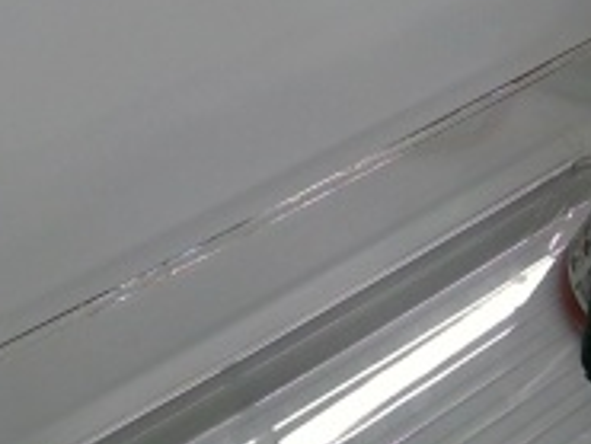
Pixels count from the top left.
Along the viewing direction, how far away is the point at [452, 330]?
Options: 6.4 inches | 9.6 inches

9.6 inches

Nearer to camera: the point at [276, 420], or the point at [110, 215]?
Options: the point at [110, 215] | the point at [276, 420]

the point at [276, 420]

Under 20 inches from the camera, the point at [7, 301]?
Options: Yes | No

Yes

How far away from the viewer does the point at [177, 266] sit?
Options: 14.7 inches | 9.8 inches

9.8 inches

